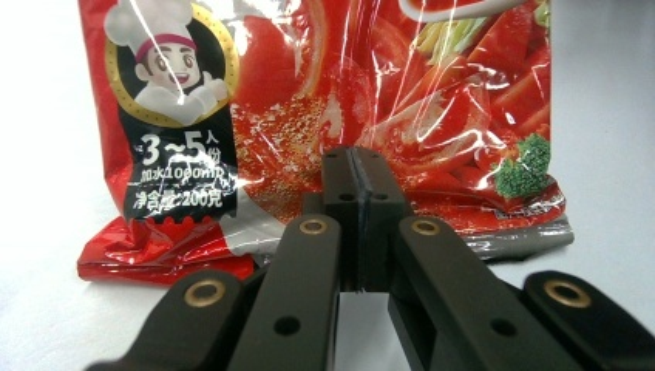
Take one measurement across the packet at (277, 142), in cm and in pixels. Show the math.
Actual span ≈ 14.1 cm
Endpoints: (102, 142), (549, 142)
Span in the image = 549 − 102 = 447 px
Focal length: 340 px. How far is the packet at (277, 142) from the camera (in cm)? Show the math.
Depth = focal length × actual span / span in the image = 340 × 14.1 / 447 = 10.7 cm
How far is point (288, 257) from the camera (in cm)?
6.2
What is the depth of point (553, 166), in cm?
13.5
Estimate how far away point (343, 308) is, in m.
0.104
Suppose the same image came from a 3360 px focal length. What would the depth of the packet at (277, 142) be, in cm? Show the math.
Depth = focal length × actual span / span in the image = 3360 × 14.1 / 447 = 106.0 cm
